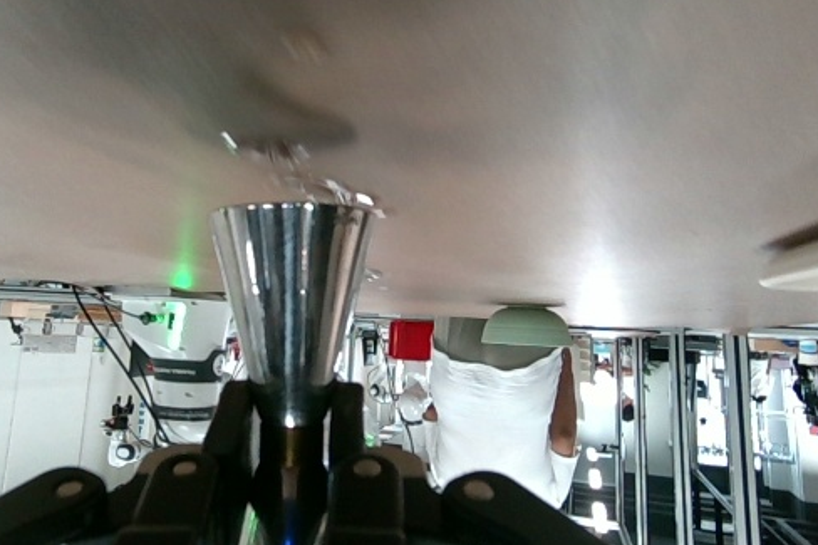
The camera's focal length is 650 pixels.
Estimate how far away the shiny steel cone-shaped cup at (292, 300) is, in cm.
14.0
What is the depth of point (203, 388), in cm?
110.3
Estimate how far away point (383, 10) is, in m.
0.094
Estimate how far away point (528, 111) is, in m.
0.133
